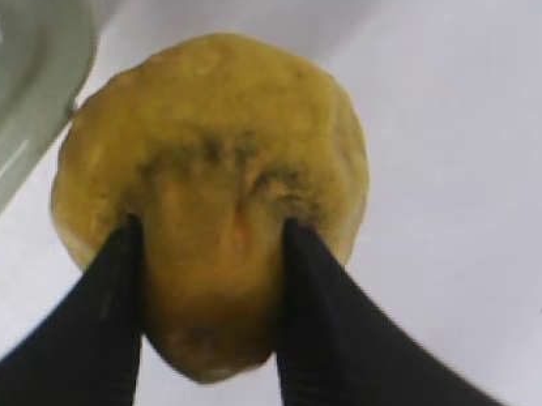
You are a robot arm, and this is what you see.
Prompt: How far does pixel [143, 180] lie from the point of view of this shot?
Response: approximately 11.3 centimetres

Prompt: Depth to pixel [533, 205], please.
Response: approximately 28.5 centimetres

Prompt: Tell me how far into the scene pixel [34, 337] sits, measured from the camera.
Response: approximately 8.2 centimetres

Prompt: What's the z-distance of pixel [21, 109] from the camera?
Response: approximately 20.3 centimetres

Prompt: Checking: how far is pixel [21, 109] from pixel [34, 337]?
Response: approximately 14.0 centimetres

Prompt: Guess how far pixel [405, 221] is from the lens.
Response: approximately 26.9 centimetres

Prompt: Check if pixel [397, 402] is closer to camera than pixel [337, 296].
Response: yes

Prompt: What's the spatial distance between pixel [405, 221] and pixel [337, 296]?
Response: approximately 18.0 centimetres

